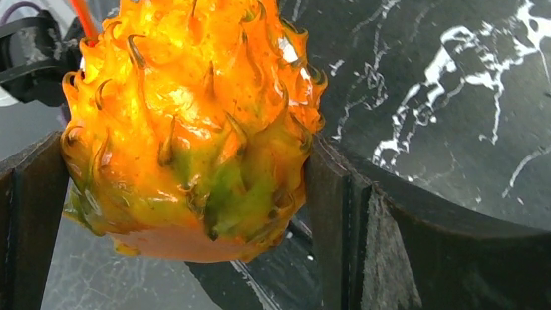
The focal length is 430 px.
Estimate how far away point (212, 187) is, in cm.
11.7
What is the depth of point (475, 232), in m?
0.060
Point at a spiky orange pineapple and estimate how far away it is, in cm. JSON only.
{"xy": [193, 126], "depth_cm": 11.8}
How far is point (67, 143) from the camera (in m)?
0.130
